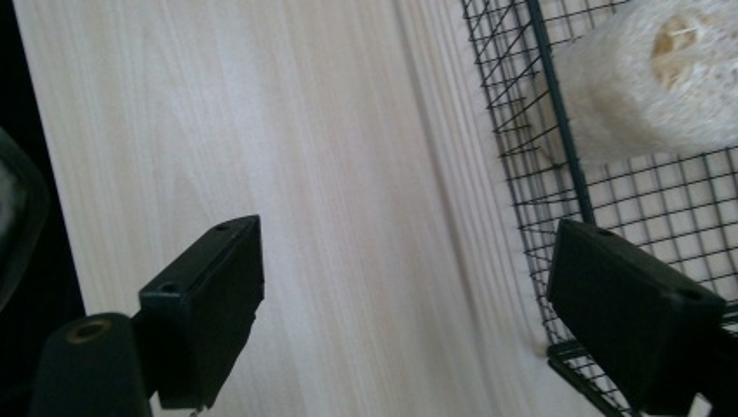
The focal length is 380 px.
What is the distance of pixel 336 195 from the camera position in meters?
0.209

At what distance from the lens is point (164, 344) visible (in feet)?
0.210

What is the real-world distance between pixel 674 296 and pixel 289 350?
0.606 ft

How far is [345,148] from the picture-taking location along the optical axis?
209 millimetres

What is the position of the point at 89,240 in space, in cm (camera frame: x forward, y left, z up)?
(21.0, 15.6, -1.8)

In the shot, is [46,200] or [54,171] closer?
[54,171]

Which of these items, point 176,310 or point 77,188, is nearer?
point 176,310

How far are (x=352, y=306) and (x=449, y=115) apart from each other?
0.118m

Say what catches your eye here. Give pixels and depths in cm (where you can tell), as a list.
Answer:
- loofah [646,89]: 12.8 cm
- basket [559,131]

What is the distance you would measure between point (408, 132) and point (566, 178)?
0.090 meters

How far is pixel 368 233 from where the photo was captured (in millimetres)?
208

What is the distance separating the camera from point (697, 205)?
0.204m

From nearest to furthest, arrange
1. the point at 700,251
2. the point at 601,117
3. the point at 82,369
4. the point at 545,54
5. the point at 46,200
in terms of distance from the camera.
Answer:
the point at 82,369
the point at 545,54
the point at 601,117
the point at 700,251
the point at 46,200

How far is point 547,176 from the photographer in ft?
0.677

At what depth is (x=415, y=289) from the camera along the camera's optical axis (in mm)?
207

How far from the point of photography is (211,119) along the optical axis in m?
0.211

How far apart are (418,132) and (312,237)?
0.082 m

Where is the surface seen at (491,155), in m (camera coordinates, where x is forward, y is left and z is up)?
(0.207, -0.068, 0.029)
